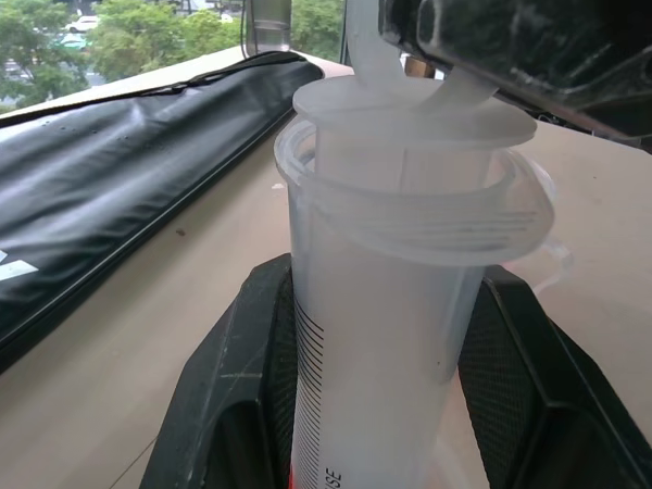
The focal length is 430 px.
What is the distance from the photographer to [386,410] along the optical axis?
8.6 cm

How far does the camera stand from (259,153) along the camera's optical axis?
0.374 meters

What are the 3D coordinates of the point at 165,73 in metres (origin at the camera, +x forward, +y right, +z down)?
(0.514, -0.188, -0.201)

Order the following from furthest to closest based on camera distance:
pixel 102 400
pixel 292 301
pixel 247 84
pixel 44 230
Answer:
pixel 247 84 > pixel 44 230 > pixel 102 400 > pixel 292 301

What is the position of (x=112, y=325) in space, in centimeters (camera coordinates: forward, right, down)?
(23.1, -11.2, 4.3)

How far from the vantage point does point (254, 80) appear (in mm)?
472

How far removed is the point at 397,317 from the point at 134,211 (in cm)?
25.1

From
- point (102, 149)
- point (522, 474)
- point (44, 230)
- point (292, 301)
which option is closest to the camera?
point (522, 474)

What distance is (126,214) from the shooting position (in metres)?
0.279

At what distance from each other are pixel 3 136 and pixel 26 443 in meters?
0.247

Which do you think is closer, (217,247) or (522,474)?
(522,474)

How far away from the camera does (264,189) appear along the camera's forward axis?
1.111ft

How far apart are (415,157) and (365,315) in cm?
2.7

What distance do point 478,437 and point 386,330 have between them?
0.087 feet

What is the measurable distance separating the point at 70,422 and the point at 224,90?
1.103 feet

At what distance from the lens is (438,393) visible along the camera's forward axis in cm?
8.9

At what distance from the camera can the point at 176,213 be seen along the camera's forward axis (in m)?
0.297

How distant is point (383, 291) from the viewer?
70mm

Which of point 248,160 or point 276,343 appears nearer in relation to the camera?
point 276,343

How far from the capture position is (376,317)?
73 mm

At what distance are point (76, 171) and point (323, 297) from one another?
29.4cm

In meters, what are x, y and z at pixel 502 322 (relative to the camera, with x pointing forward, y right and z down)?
(0.069, 0.028, 0.012)

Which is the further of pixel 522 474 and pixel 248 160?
pixel 248 160
